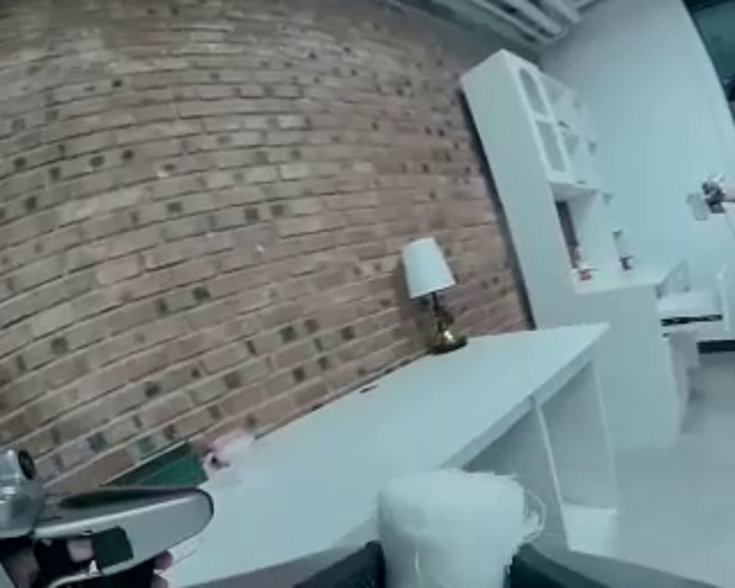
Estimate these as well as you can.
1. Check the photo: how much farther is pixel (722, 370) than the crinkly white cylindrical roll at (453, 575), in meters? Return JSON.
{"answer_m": 1.344}
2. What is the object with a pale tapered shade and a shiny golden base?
It is a table lamp.
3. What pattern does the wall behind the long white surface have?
Brick, with scattered dark bricks
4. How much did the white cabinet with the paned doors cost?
Can't tell from a photo
